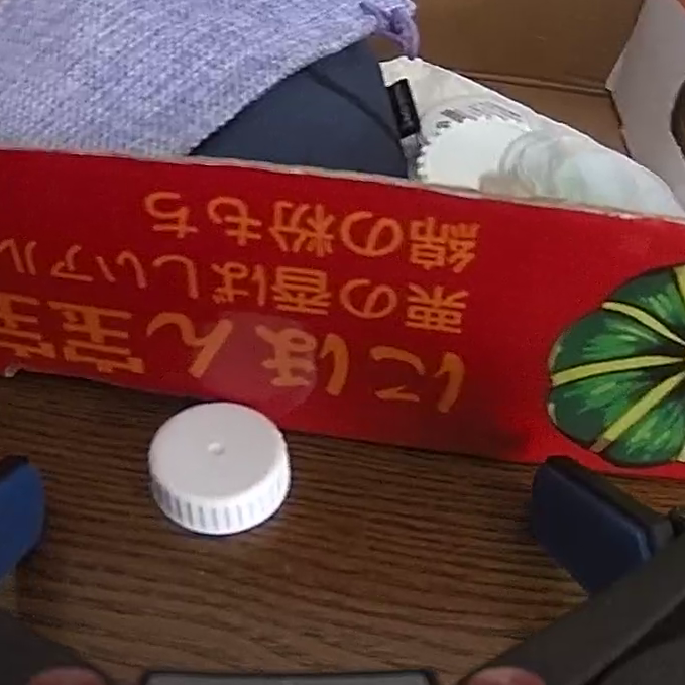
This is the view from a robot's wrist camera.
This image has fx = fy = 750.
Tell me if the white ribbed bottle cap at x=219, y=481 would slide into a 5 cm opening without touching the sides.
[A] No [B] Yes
[B]
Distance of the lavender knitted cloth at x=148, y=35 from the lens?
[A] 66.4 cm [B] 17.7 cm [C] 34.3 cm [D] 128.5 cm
[B]
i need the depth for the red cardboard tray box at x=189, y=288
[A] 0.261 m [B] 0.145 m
[B]
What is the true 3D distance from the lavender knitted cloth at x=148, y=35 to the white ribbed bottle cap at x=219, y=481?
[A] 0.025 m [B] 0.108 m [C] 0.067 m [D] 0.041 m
[B]
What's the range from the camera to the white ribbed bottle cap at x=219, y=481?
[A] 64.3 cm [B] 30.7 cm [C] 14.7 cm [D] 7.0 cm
[C]
